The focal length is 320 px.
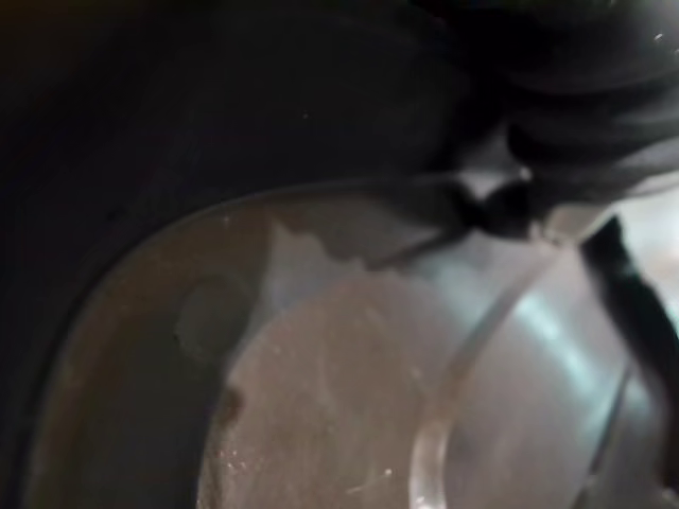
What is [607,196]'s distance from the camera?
0.089m

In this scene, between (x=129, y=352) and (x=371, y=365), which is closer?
(x=129, y=352)

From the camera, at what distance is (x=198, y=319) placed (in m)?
0.090

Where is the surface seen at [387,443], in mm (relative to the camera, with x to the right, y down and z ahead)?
(13, 61, 108)

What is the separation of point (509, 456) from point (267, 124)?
0.144 metres

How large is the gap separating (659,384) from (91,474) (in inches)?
8.53

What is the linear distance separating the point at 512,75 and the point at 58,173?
11.2 centimetres

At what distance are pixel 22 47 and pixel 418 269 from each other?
0.369ft

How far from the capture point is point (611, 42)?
71mm

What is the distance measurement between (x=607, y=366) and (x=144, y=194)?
0.625 feet

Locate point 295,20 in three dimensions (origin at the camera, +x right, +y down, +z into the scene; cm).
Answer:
(-1.4, -6.3, 8.4)

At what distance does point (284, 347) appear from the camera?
9.7 cm

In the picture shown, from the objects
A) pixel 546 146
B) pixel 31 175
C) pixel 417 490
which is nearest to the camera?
pixel 31 175

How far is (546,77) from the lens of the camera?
0.262ft

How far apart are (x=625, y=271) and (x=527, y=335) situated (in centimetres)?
5.9

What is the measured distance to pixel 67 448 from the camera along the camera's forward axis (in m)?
0.077

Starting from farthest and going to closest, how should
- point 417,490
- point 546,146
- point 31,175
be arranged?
point 417,490 → point 546,146 → point 31,175

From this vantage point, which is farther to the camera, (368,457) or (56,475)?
(368,457)

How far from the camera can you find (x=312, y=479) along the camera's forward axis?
9.6cm

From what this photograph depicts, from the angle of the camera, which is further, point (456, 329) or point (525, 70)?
point (456, 329)

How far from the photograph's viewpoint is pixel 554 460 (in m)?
0.129

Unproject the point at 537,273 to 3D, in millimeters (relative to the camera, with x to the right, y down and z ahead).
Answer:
(77, 4, 131)

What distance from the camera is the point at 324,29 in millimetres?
87
